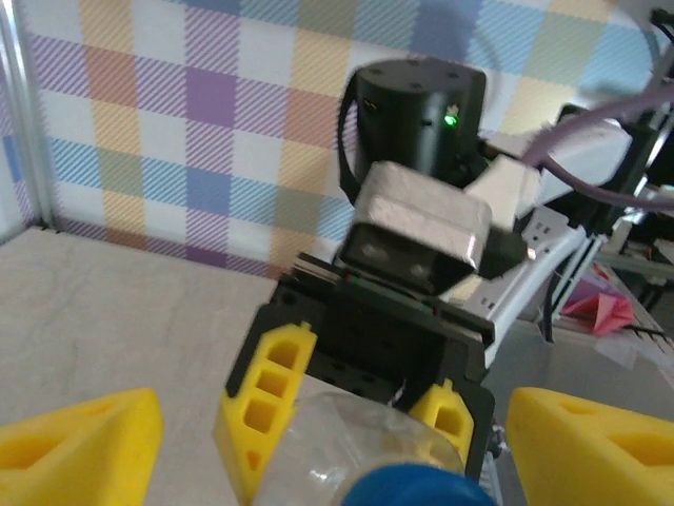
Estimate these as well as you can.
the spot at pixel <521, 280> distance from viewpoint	17.6 inches
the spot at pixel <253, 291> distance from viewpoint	29.7 inches
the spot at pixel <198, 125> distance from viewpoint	28.7 inches
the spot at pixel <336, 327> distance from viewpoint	7.3 inches
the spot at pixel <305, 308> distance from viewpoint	6.6 inches
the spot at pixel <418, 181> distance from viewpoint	5.1 inches
